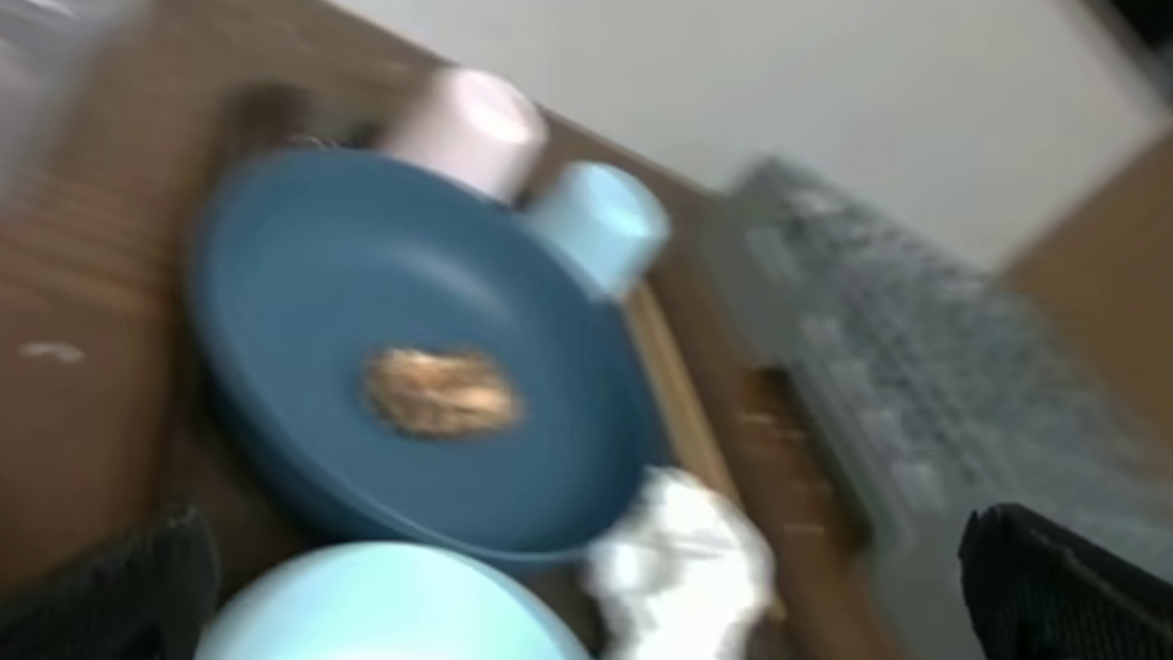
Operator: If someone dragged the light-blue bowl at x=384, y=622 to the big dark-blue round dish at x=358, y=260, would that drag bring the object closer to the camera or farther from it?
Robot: Farther.
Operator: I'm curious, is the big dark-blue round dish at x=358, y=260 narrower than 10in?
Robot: Yes.
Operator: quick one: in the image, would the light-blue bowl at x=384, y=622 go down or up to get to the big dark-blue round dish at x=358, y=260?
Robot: Up.
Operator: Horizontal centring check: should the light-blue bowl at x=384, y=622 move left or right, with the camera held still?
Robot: Right.
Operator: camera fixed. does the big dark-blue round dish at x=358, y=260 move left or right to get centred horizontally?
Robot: Right.
